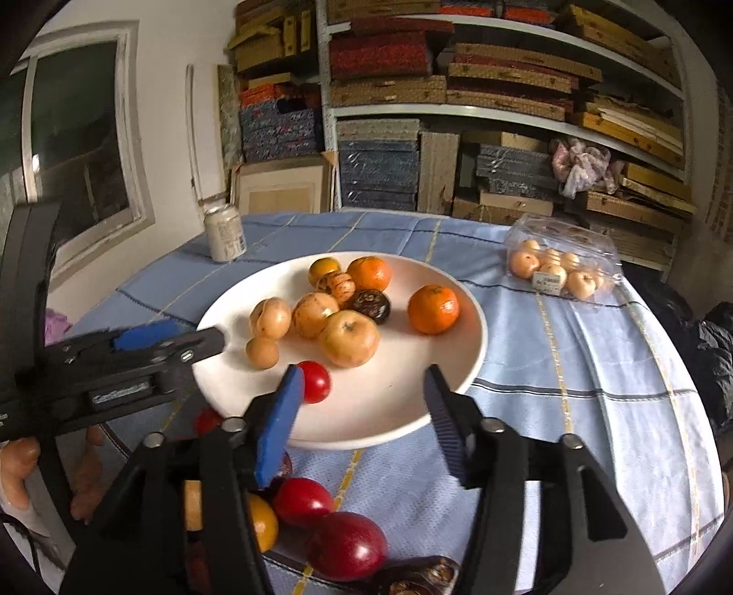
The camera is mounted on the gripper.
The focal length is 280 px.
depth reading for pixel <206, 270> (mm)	414
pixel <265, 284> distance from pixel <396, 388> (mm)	195
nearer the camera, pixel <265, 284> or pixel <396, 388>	pixel <396, 388>
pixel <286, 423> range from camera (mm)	92
